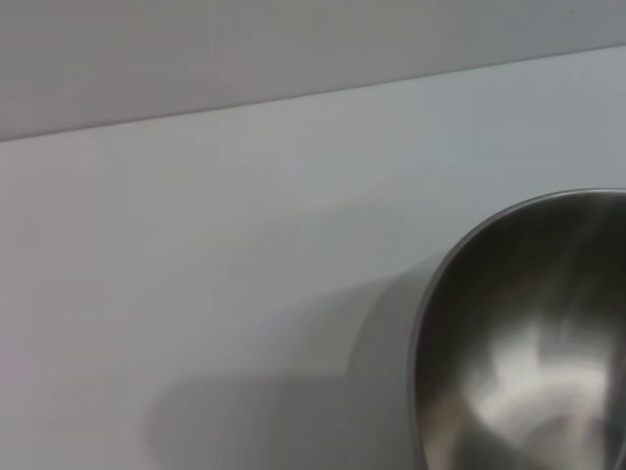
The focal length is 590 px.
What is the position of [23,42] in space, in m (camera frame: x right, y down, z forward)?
(-0.154, -0.107, 0.328)

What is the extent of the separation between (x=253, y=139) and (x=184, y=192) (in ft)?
0.210

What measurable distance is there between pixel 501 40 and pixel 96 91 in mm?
292

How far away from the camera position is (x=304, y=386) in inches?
11.67

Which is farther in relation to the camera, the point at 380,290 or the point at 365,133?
the point at 365,133

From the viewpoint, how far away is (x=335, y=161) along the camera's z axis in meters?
0.391

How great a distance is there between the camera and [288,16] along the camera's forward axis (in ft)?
1.215

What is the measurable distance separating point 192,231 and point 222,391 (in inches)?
3.94

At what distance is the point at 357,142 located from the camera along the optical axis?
0.403m

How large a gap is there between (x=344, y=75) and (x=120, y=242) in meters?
0.197

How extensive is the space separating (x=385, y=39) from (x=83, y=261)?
0.806 ft

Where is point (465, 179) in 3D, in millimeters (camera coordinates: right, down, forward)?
(103, -38, 388)

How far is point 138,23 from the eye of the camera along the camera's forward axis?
34.1cm

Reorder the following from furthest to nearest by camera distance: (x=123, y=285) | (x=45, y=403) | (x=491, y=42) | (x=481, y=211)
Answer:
(x=491, y=42) > (x=481, y=211) > (x=123, y=285) > (x=45, y=403)

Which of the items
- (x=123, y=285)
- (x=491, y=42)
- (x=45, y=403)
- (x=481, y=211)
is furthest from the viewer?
(x=491, y=42)

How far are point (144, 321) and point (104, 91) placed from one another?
0.497ft

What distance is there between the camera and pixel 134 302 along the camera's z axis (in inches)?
12.40

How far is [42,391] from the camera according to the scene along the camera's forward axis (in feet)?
0.925

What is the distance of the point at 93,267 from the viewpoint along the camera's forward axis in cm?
32.6

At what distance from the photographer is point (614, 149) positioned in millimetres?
414

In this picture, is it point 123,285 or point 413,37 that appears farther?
point 413,37

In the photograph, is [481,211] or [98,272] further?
[481,211]

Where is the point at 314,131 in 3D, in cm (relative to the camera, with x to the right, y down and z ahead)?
(0.5, -7.2, 40.7)
